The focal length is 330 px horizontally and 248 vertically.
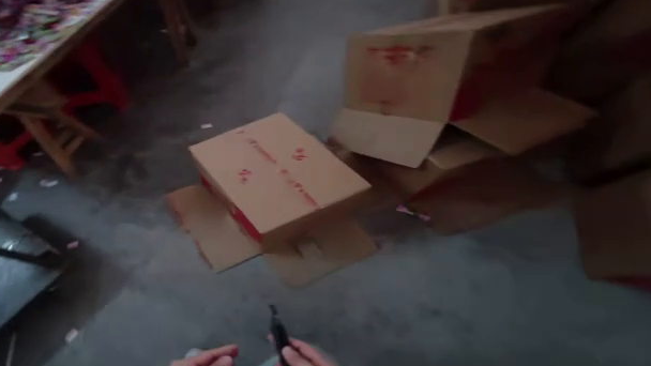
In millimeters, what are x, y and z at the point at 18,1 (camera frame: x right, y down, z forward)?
(-971, -810, 812)

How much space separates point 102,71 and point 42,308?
141.2 centimetres

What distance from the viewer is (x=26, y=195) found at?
1.166m

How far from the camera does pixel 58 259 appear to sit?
915 mm

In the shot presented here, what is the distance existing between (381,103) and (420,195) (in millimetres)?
436

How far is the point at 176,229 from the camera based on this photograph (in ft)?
3.945

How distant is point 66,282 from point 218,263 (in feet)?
1.927

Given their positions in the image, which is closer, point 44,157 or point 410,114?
point 410,114

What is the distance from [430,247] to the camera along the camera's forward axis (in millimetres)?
1418

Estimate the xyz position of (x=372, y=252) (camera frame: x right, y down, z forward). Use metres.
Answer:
(0.145, 0.327, 1.349)

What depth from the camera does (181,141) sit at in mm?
1401

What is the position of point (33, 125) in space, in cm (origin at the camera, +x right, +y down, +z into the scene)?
(-102.5, -28.1, 93.5)

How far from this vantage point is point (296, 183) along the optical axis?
3.424 ft

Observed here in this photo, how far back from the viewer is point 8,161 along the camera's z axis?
116.5 centimetres

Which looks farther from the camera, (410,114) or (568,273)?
(568,273)

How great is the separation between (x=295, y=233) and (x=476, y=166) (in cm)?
64.1

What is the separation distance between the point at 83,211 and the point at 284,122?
0.963 metres

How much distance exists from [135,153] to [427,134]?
1118 mm

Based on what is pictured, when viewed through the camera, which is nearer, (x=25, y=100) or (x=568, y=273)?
(x=25, y=100)

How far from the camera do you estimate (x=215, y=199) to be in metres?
1.313

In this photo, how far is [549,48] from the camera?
1268 mm
